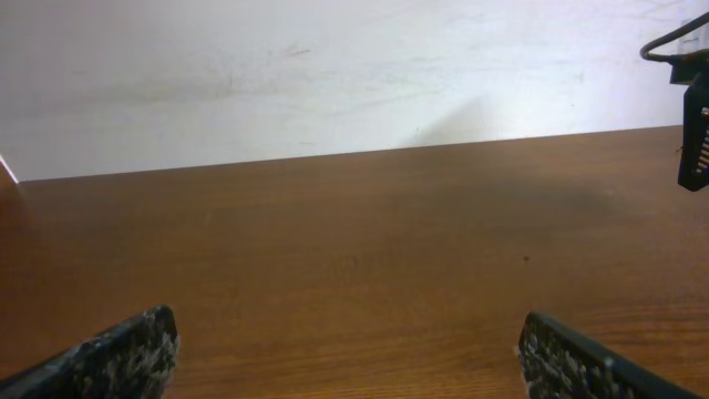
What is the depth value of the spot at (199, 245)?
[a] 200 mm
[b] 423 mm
b
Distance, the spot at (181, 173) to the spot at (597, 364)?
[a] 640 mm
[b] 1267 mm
a
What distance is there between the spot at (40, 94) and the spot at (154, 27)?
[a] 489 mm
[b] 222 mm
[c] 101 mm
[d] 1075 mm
b
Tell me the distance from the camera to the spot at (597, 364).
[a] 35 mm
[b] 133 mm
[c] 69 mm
c
